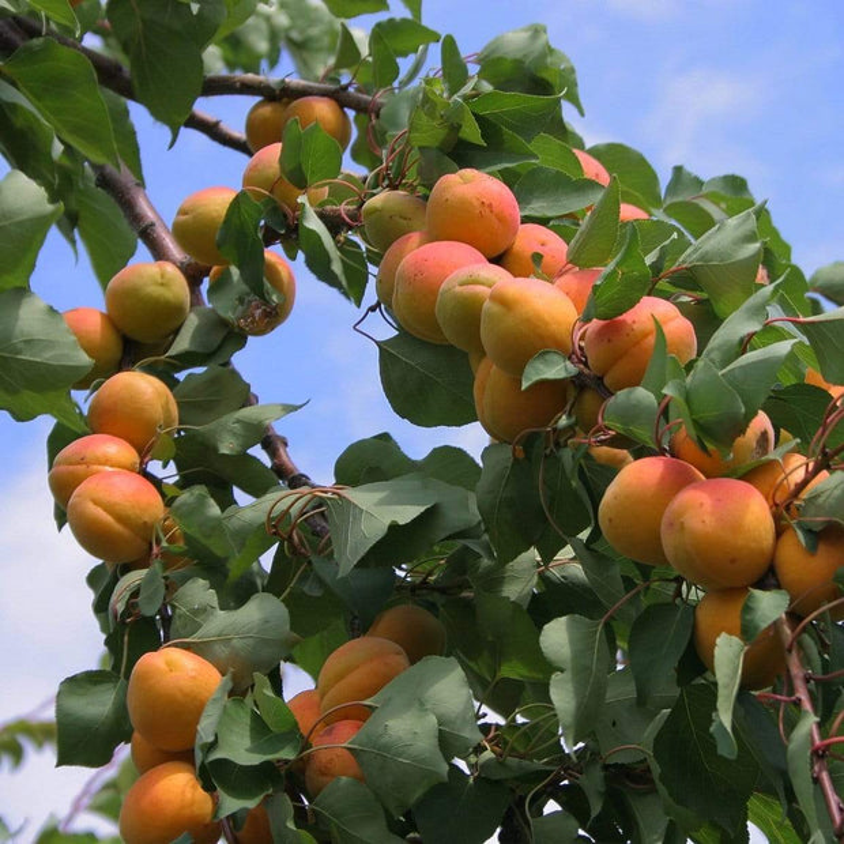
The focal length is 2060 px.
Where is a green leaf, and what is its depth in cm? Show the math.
Pixel: (577, 671)
Edges: (575, 615), (579, 741)
Apparent span = √((579 - 575)² + (741 - 615)²) = 126 px
Real span ≈ 5.4 cm
Distance = focal length · real span / apparent span = 2060 · 5.4 / 126 = 88.3 cm
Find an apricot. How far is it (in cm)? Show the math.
Pixel: (719, 532)
Edges: (669, 505), (769, 561)
Apparent span = √((769 - 669)² + (561 - 505)²) = 115 px
Real span ≈ 4.7 cm
Distance = focal length · real span / apparent span = 2060 · 4.7 / 115 = 84.2 cm
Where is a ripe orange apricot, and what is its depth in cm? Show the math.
Pixel: (636, 341)
Edges: (588, 361), (688, 320)
Apparent span = √((688 - 588)² + (361 - 320)²) = 108 px
Real span ≈ 4.7 cm
Distance = focal length · real span / apparent span = 2060 · 4.7 / 108 = 89.6 cm
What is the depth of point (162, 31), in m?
1.279
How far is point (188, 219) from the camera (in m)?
1.250
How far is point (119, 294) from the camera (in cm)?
126.0
